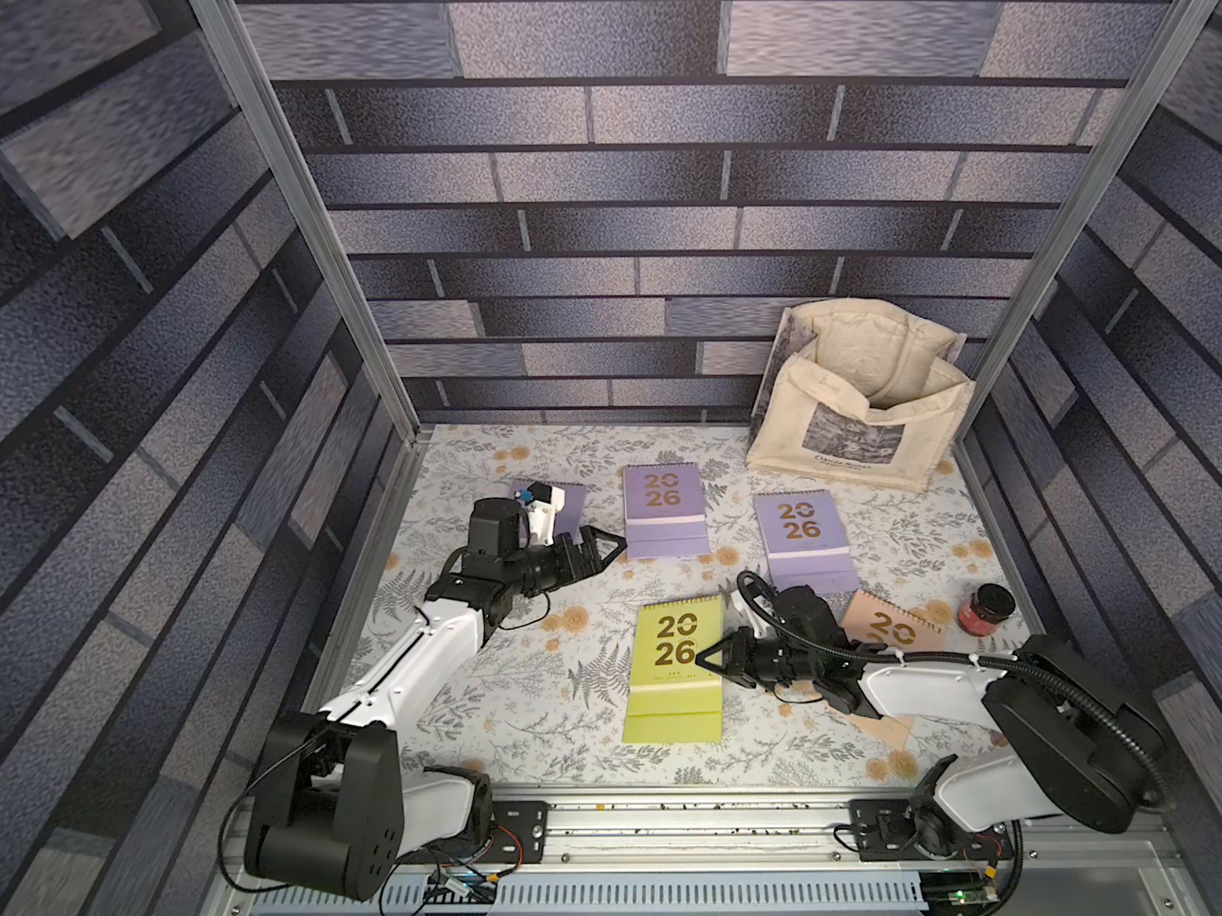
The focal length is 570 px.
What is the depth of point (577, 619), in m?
0.955
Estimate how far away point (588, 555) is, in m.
0.743
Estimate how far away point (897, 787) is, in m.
0.796
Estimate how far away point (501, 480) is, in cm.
114.4
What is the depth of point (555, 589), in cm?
77.3
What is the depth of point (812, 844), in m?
0.751
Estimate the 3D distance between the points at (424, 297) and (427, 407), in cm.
28.2
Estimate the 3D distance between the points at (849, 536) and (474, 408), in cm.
81.7
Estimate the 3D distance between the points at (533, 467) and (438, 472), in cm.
18.9
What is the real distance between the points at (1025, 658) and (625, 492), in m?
0.724
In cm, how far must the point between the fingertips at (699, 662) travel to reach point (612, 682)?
14.3
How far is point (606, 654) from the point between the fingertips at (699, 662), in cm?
15.8
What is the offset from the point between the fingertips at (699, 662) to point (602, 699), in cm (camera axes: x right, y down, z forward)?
-14.7, 6.1, 1.4
